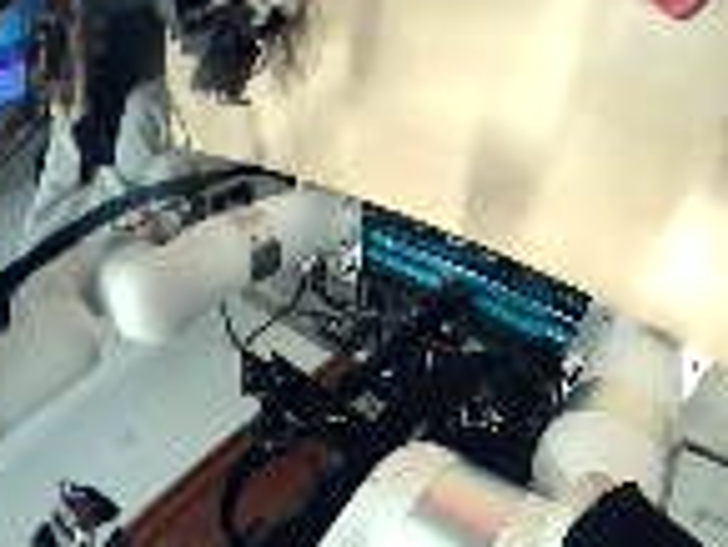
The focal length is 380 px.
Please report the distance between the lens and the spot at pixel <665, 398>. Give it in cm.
21
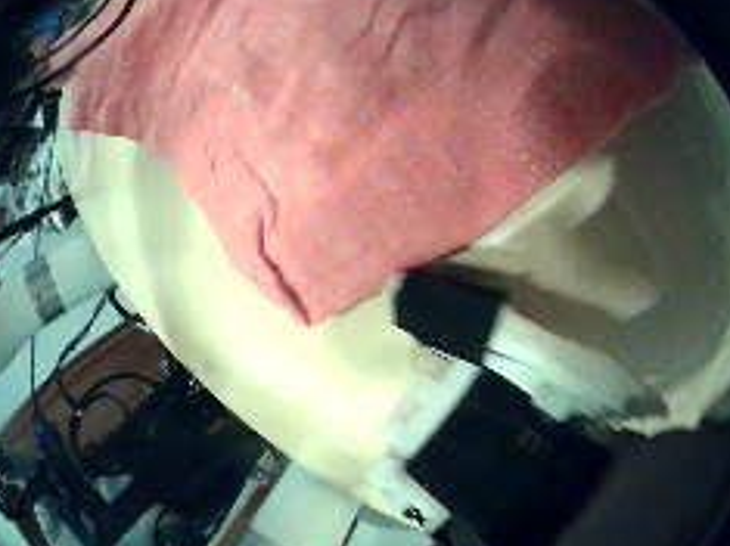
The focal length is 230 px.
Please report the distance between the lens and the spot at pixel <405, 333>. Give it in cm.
7
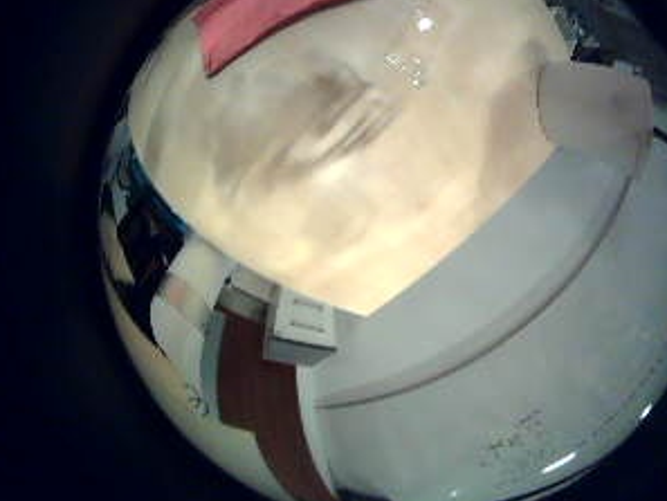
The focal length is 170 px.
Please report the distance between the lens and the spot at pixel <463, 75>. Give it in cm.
8
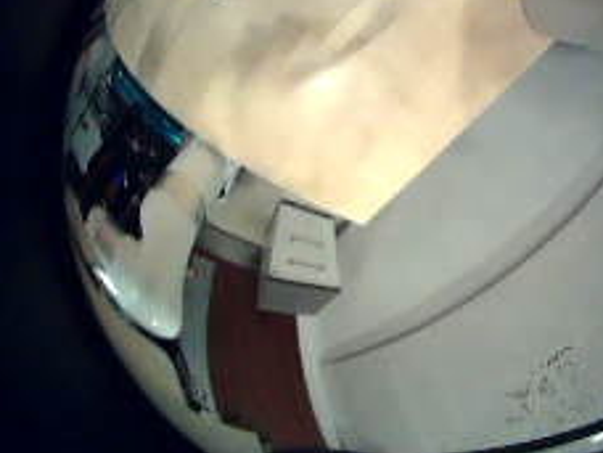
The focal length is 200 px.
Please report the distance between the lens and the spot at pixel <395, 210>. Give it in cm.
102
